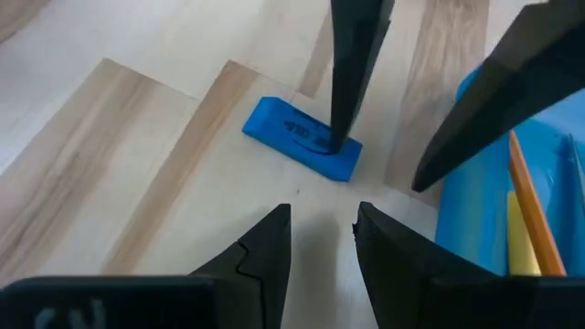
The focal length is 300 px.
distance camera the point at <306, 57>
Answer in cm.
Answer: Somewhere near 14.9 centimeters.
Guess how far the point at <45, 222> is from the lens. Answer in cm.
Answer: I'd estimate 9.5 centimeters.
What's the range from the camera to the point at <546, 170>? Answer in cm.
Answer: Around 16.3 centimeters.
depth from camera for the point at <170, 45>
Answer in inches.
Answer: That's 5.1 inches.
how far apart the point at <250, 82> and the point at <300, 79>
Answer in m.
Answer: Straight line: 0.024 meters.
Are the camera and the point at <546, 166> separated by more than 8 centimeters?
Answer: Yes.
